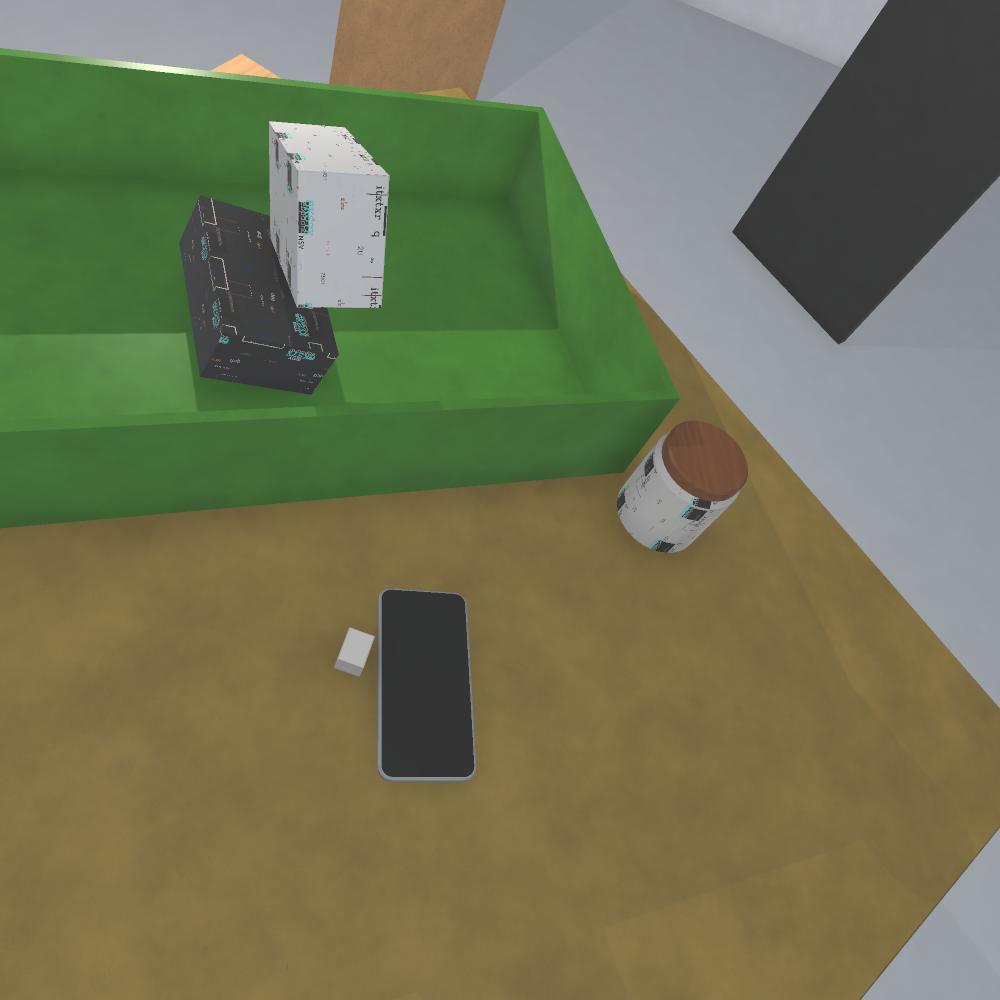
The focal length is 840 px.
> I'd like the distance from the camera to the point at <107, 55>. Give it in centimeters. Round it. Reply in plain English.
210cm from the camera.
> At what distance from the camera does the phone at <424, 687> appear? Give it in centimeters. Round it. Reply in plain English.
Approximately 65cm.
> Guess how far the point at <297, 494> is from the lens. Give it in centimeters. Round it. Reply in plain English.
Close to 70cm.
> Based on this photo, what's the distance between the phone at <424, 687> and the point at <254, 302>? Give it in centimeters. Round it. Reply in plain English.
Around 35cm.
